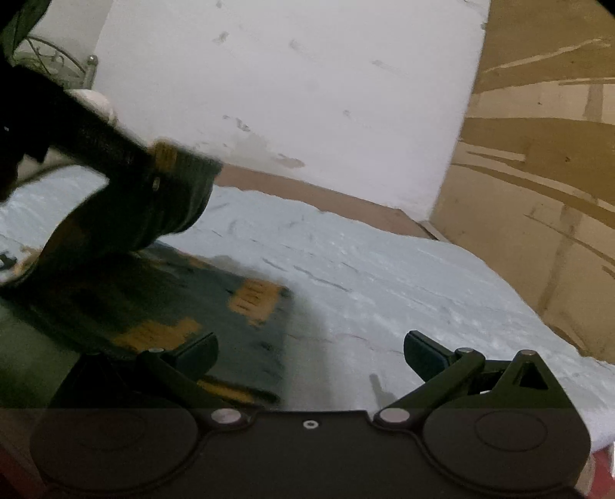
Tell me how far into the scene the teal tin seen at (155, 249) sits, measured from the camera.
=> Not in the image
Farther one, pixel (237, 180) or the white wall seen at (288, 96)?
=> The white wall seen at (288, 96)
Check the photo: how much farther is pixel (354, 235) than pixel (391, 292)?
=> 16.7 centimeters
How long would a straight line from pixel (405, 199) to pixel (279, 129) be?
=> 75.1 centimeters
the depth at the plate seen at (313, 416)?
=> Not in this picture
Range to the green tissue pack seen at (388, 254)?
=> Not found
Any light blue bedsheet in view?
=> Yes
